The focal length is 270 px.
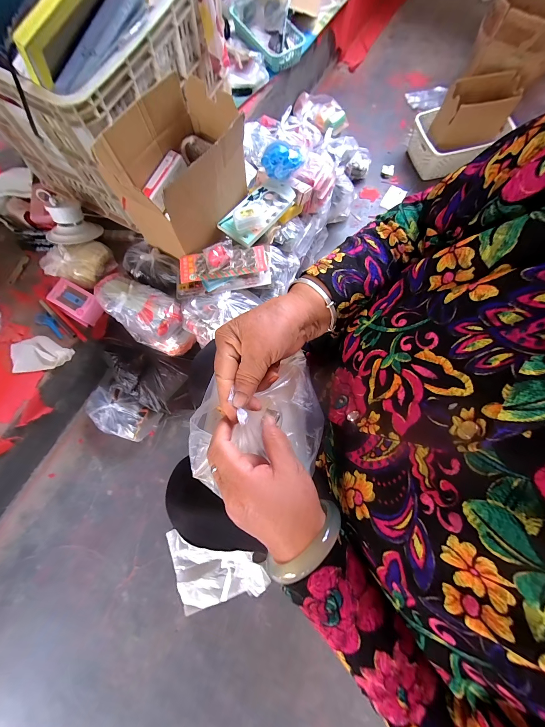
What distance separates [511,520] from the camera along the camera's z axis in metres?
0.130

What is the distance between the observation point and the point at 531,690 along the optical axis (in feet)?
0.427

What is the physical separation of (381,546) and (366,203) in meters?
1.086

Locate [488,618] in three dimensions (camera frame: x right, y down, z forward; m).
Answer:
(0.110, 0.130, 0.138)

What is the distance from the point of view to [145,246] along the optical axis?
0.656 metres

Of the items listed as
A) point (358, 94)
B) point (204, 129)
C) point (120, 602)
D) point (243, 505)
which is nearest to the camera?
point (243, 505)

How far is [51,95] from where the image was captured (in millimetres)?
416

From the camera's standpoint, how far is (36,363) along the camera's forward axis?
2.094ft

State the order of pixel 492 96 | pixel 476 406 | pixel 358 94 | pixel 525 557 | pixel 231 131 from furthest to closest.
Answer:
1. pixel 358 94
2. pixel 492 96
3. pixel 231 131
4. pixel 476 406
5. pixel 525 557

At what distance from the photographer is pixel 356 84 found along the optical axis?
1093 mm

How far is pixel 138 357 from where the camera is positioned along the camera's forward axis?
0.679 m

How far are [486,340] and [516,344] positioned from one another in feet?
0.047

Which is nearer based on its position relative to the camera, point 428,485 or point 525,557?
point 525,557

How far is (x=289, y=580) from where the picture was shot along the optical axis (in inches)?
7.90

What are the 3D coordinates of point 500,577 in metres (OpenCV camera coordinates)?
(0.113, 0.107, 0.134)

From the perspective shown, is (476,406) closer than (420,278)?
Yes

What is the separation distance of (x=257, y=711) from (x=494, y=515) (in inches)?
36.34

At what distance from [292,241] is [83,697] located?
3.973 ft

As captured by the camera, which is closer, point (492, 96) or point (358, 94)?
point (492, 96)

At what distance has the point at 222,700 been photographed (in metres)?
0.642

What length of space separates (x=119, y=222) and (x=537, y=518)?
90.0 cm

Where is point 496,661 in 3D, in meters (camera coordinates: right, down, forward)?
(0.119, 0.158, 0.143)

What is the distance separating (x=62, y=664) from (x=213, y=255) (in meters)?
1.038
